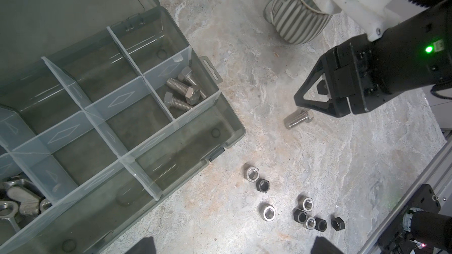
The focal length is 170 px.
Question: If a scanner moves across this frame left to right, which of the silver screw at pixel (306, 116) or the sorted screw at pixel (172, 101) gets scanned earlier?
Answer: the sorted screw

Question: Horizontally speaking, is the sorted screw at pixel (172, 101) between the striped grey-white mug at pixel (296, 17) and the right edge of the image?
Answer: no

